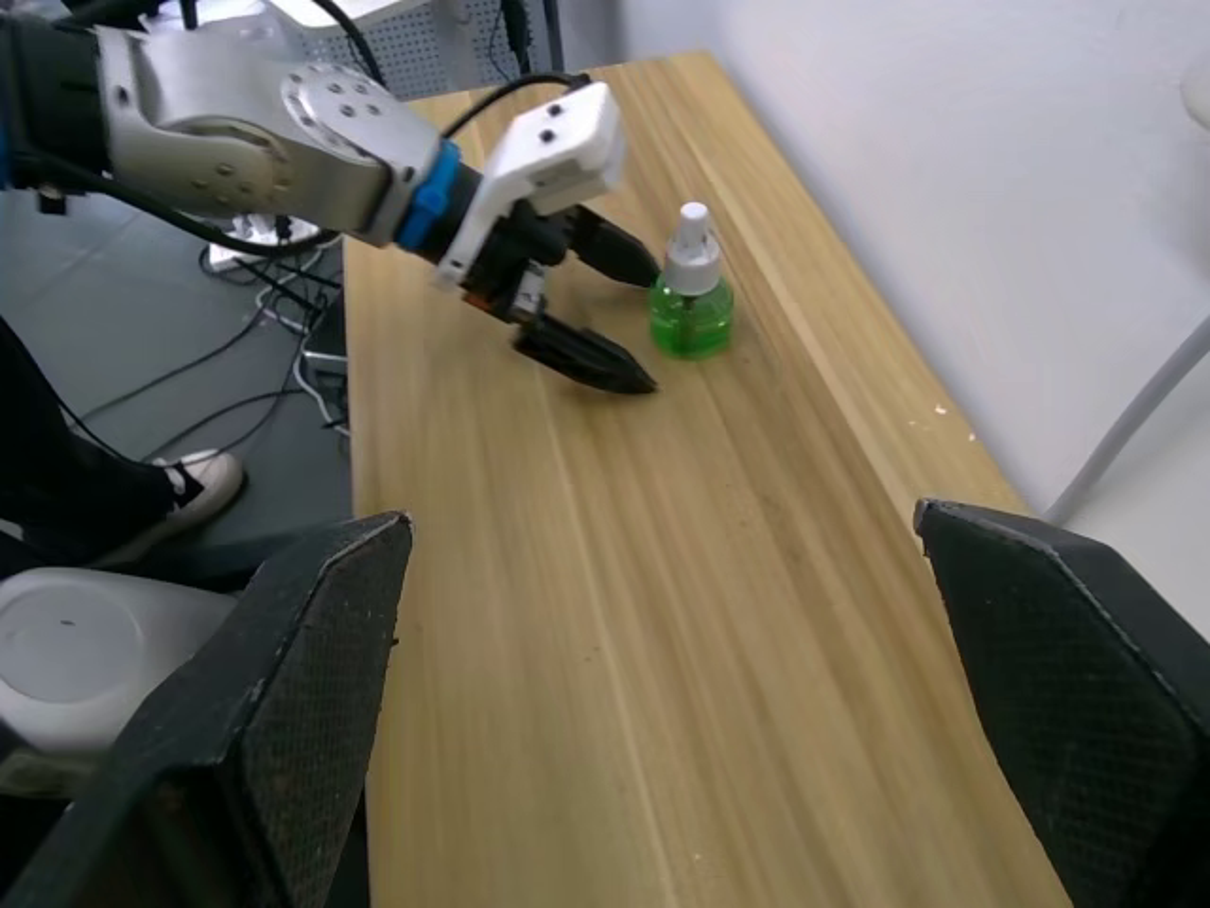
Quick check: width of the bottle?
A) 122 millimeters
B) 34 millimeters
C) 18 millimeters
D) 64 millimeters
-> B
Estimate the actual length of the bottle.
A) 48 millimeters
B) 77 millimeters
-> B
